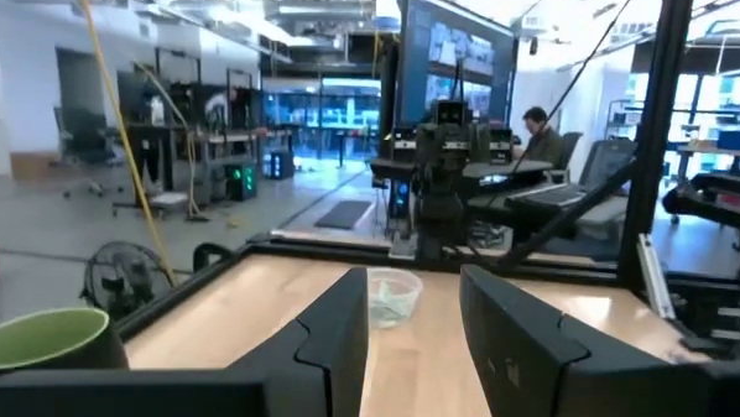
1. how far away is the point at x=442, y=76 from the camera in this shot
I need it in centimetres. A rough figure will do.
139 centimeters
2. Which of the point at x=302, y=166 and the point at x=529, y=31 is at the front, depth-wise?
the point at x=529, y=31
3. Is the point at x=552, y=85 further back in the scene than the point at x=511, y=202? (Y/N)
Y
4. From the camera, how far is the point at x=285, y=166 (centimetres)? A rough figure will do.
573 centimeters
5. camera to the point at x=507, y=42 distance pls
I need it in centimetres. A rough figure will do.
170 centimeters
